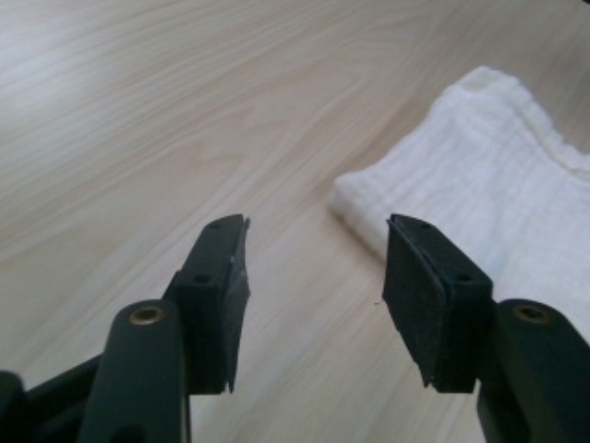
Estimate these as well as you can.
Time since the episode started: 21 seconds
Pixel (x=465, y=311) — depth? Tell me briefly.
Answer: Pixel (x=465, y=311) appears at a camera distance of 7.3 cm.
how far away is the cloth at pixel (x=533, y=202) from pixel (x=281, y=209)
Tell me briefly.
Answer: Going straight from pixel (x=281, y=209) to the cloth at pixel (x=533, y=202) covers 14.0 cm.
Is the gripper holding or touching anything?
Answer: No, its jaws are open and nothing is between them.
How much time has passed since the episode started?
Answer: 21 seconds
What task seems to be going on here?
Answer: The robot may be about to pick up or fold some fabric, though the photo alone doesn't make it certain.
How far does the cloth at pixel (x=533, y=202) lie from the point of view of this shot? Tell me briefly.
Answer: The camera is separated from the cloth at pixel (x=533, y=202) by 22.5 cm.
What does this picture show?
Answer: An open black two-finger gripper is above a light wood-grain surface, with a folded white cloth on the right.
